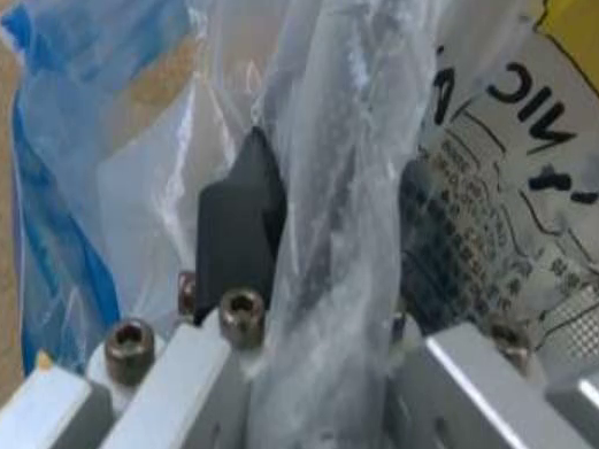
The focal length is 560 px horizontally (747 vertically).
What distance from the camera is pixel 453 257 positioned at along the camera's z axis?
0.26 m

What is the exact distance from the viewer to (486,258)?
257mm

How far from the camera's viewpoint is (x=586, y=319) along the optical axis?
0.25 m

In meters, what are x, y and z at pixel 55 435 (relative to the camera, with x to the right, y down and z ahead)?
(-0.034, 0.022, 0.076)

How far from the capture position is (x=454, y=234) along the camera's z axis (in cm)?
25.5

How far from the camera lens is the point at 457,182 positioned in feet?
0.81

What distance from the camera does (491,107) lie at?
227mm

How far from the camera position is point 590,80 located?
21.2 centimetres

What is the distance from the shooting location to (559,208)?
0.791 feet

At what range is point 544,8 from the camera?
0.622 feet
